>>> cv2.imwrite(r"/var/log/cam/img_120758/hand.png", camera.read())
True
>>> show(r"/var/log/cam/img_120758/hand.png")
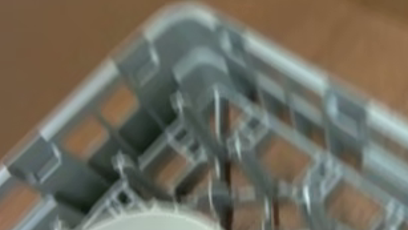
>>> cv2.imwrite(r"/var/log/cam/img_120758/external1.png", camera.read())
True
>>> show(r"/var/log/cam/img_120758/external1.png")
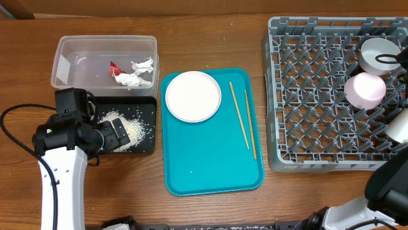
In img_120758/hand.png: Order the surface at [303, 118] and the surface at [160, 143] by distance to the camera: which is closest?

The surface at [303, 118].

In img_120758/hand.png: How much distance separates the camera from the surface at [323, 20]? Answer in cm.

40.8 cm.

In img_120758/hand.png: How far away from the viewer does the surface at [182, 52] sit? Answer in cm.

33.5 cm.

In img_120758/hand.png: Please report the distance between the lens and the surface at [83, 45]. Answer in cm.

43.2 cm.

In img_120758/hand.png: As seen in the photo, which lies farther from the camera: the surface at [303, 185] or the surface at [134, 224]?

The surface at [303, 185].

